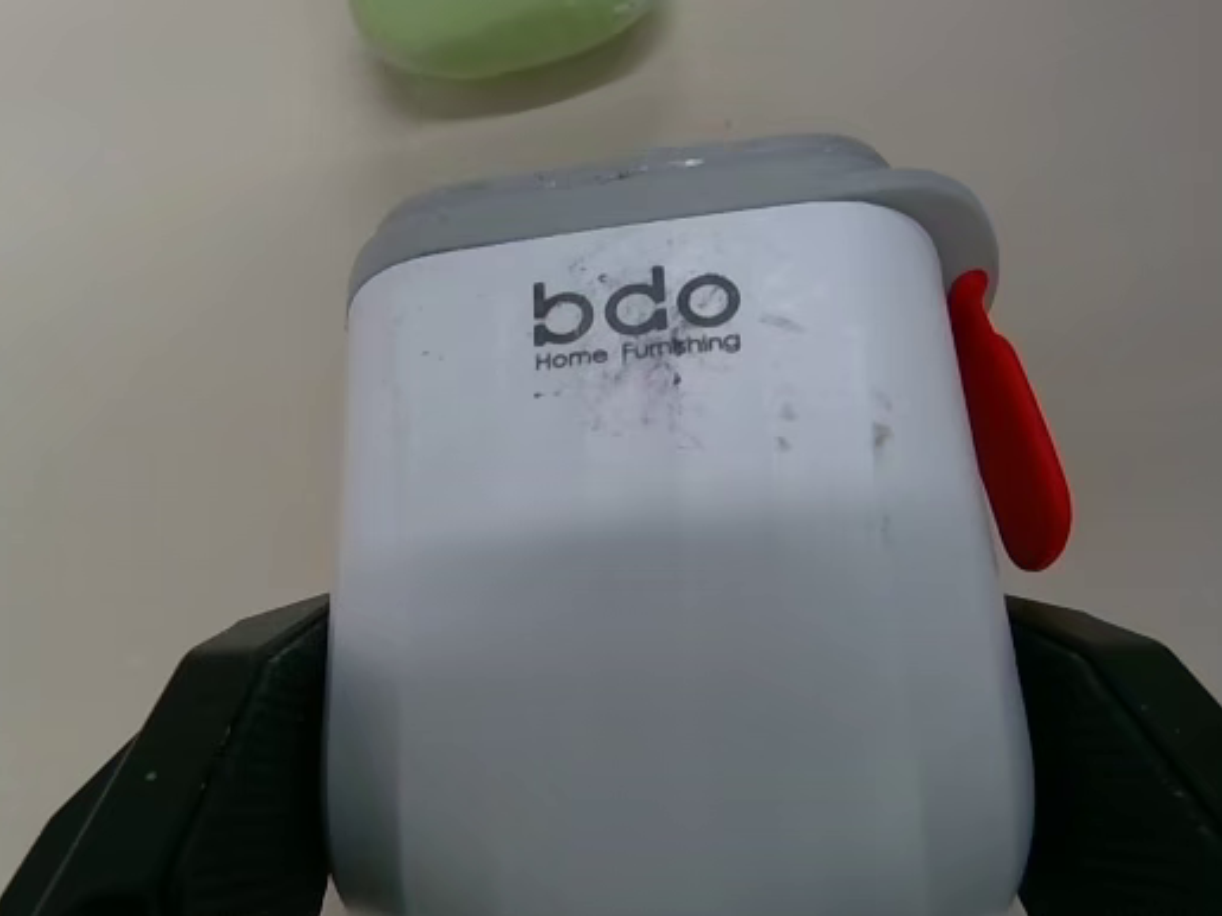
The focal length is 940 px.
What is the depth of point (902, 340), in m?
0.08
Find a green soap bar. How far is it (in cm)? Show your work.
Position in the image: (433, 36)
Edge pixels: (368, 39), (606, 39)
Span in pixels = 606 - 368 = 238 px
Actual span ≈ 3.6 cm
Distance = focal length * actual span / span in pixels = 940 * 3.6 / 238 = 14.2 cm
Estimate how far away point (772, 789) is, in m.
0.07
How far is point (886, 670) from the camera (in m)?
0.07
